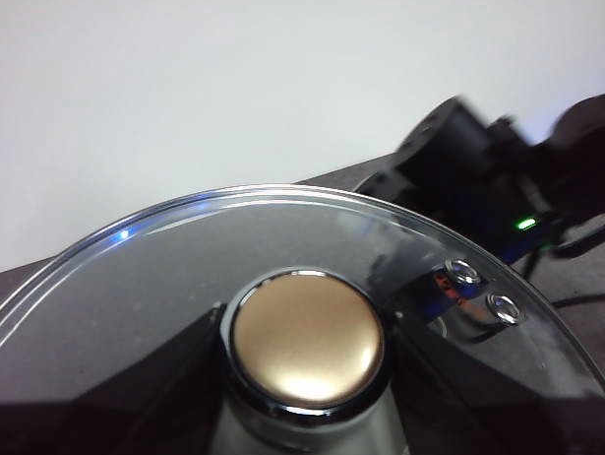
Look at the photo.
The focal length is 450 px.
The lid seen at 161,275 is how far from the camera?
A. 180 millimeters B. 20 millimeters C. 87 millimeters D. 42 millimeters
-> A
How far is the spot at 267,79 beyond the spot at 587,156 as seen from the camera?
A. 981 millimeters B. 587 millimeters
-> B
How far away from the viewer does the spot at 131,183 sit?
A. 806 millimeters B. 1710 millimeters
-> A
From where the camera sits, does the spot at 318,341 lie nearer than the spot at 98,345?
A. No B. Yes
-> B
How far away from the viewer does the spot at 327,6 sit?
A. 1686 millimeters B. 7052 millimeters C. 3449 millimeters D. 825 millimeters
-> D
